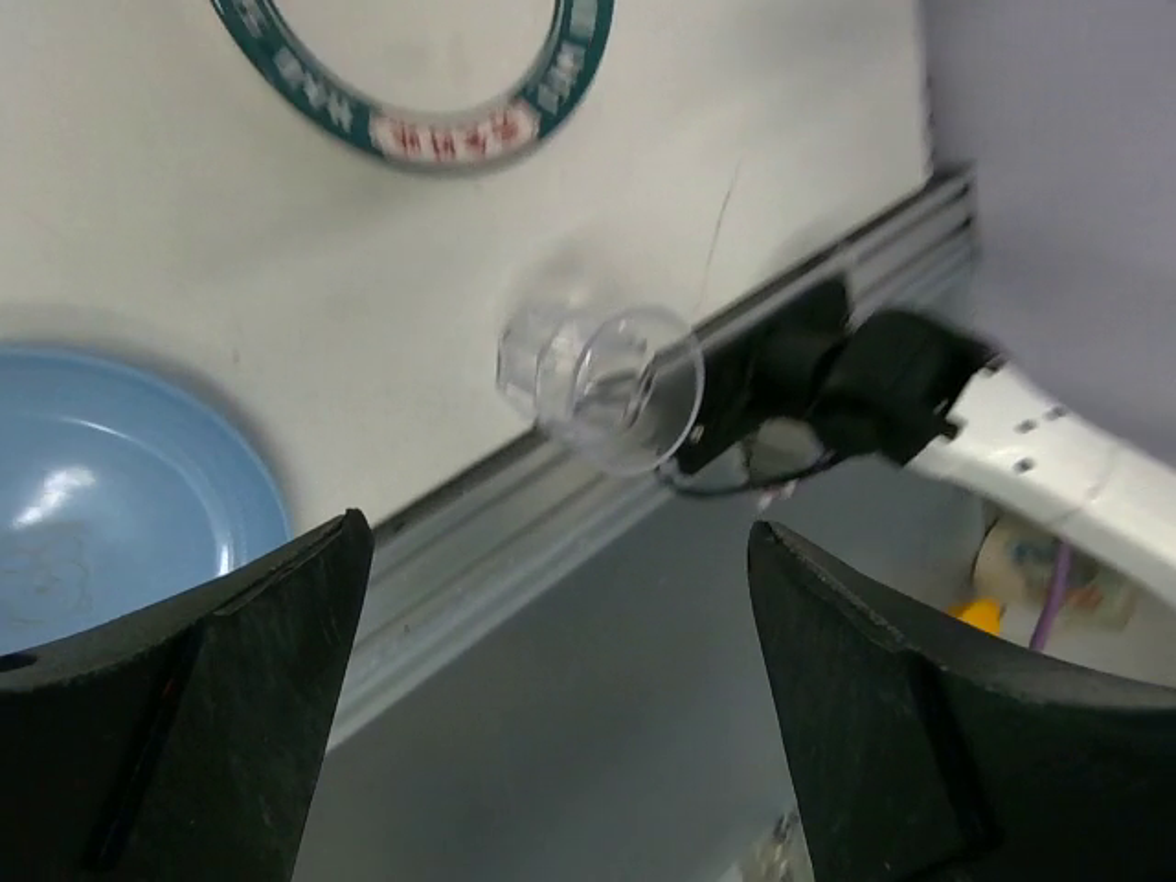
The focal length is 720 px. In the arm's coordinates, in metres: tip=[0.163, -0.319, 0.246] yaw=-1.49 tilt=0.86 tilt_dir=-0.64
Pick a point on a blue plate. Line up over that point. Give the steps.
Blue plate: at (136, 497)
Where the gripper would land: (265, 368)
Gap right in the picture ≈ -0.060 m
Gap up in the picture ≈ -0.050 m
Picture right, in the arm's axes = (cos(yaw), sin(yaw)) = (cos(-1.49), sin(-1.49)) = (0.081, -0.997)
Picture up, in the arm's axes = (-sin(yaw), cos(yaw)) = (0.997, 0.081)
Move = gap right * picture right + gap up * picture up = -0.060 * (0.081, -0.997) + (-0.050) * (0.997, 0.081) = (-0.055, 0.056) m
New position = tip + move = (0.163, -0.319) + (-0.055, 0.056) = (0.108, -0.263) m
Length of the move = sqrt((-0.055)^2 + 0.056^2) = 0.078 m
Already lined up (within 0.02 m)? 0.078 >= 0.02, so no
